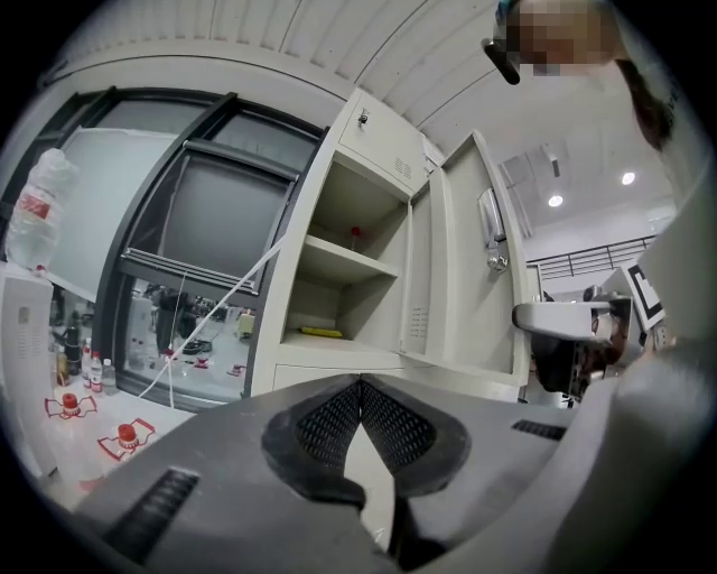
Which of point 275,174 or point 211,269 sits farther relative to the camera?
point 275,174

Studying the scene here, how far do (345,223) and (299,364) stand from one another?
56.8 centimetres

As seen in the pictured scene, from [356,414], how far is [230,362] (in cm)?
153.5

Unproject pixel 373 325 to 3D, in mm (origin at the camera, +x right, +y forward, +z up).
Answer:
(42, 496, -117)

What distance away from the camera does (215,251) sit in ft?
2.65

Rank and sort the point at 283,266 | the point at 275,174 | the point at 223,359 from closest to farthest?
the point at 283,266 → the point at 275,174 → the point at 223,359

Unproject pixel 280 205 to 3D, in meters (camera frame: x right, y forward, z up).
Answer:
(-0.504, 0.963, 0.517)

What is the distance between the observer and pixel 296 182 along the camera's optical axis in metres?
1.02

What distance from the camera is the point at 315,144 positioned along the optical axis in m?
1.29

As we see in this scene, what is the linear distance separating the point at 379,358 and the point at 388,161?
51.9 centimetres

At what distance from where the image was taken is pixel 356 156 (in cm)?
36.5

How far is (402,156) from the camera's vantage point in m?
0.47

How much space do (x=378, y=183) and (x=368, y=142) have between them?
133 mm

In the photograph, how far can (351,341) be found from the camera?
0.53 meters

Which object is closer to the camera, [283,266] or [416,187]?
[283,266]

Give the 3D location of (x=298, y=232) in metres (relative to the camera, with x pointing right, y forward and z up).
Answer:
(-0.104, 0.270, 0.092)

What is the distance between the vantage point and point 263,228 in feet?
3.18

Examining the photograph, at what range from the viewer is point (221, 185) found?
0.83 meters

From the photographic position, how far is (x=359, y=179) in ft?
1.37

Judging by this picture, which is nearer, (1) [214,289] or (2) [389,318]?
(2) [389,318]

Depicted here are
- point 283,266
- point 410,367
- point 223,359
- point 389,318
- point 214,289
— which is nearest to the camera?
point 283,266

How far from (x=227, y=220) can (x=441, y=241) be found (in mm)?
1167

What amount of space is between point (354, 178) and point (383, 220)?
0.21 meters
